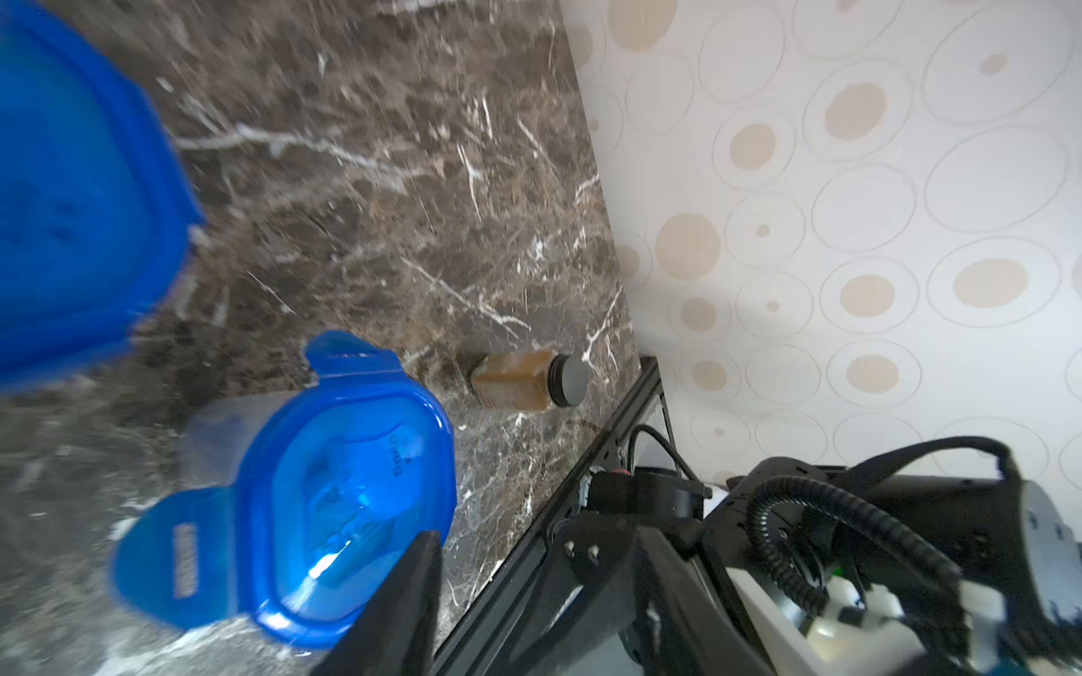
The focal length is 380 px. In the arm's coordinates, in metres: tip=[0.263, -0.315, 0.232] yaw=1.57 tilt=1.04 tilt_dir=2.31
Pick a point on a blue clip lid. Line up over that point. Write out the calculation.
Blue clip lid: pixel (339, 497)
Where the gripper would land: (379, 503)
Gap right in the image ≈ -0.014 m
Gap up in the image ≈ 0.004 m
Image right, in the arm's axes = (cos(yaw), sin(yaw)) = (cos(1.57), sin(1.57)) = (0.001, 1.000)
Image up, in the arm's axes = (-sin(yaw), cos(yaw)) = (-1.000, 0.001)
Move = gap right * image right + gap up * image up = -0.014 * (0.001, 1.000) + 0.004 * (-1.000, 0.001) = (-0.004, -0.014) m
Goal = tip + move = (0.263, -0.315) + (-0.004, -0.014) = (0.259, -0.329) m
Length of the move = sqrt((-0.004)^2 + (-0.014)^2) = 0.015 m
Lined up to begin with (within 0.02 m)? 0.015 < 0.02, so yes
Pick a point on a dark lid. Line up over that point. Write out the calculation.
Dark lid: pixel (573, 381)
Where the gripper would land: (379, 503)
Gap right in the image ≈ 0.192 m
Gap up in the image ≈ 0.049 m
Image right, in the arm's axes = (cos(yaw), sin(yaw)) = (cos(1.57), sin(1.57)) = (0.001, 1.000)
Image up, in the arm's axes = (-sin(yaw), cos(yaw)) = (-1.000, 0.001)
Move = gap right * image right + gap up * image up = 0.192 * (0.001, 1.000) + 0.049 * (-1.000, 0.001) = (-0.049, 0.192) m
Goal = tip + move = (0.263, -0.315) + (-0.049, 0.192) = (0.214, -0.123) m
Length of the move = sqrt((-0.049)^2 + 0.192^2) = 0.198 m
Lined up to begin with (within 0.02 m)? 0.198 >= 0.02, so no
